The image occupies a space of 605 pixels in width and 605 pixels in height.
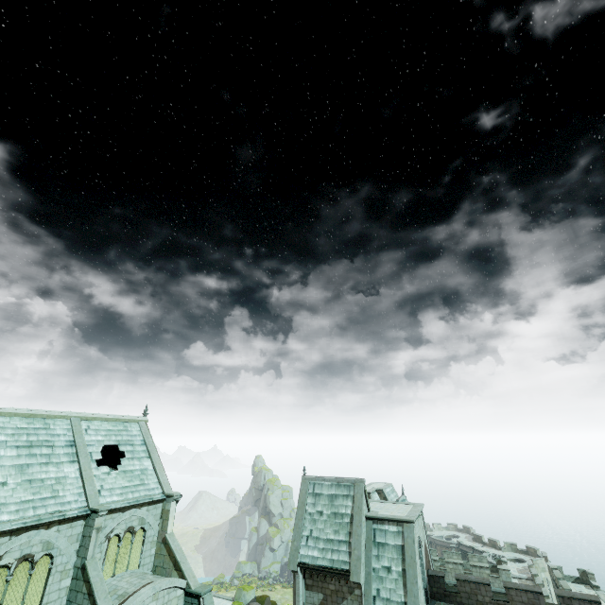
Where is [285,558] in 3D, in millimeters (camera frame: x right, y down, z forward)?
(-4271, 62447, 73875)

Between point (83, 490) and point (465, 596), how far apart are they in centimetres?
2859

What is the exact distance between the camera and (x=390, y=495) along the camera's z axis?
148 ft

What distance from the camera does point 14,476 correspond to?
17531mm

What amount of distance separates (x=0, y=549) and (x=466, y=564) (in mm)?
48568

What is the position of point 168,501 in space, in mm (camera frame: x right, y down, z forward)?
(-10288, 15304, 23266)

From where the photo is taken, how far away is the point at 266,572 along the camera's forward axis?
71312 millimetres

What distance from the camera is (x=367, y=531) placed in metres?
23.0

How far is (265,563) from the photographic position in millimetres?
72500

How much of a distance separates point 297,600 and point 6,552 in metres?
18.0

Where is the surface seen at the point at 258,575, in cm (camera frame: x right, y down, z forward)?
(-1024, 6356, 7050)

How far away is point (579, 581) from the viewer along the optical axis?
115 feet

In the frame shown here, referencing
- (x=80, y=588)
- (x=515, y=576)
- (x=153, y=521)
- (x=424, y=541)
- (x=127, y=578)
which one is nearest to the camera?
(x=80, y=588)

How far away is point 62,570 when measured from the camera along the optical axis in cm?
1731

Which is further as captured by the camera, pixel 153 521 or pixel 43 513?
pixel 153 521

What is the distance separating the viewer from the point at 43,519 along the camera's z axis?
1675cm

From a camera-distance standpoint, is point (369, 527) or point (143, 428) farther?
point (143, 428)

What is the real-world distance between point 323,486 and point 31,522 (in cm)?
1907

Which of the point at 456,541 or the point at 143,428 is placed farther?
the point at 456,541

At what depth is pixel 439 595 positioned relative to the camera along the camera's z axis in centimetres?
2356

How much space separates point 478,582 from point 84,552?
27.4 metres

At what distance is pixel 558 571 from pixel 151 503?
45.4m

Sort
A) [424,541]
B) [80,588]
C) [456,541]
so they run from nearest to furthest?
[80,588], [424,541], [456,541]
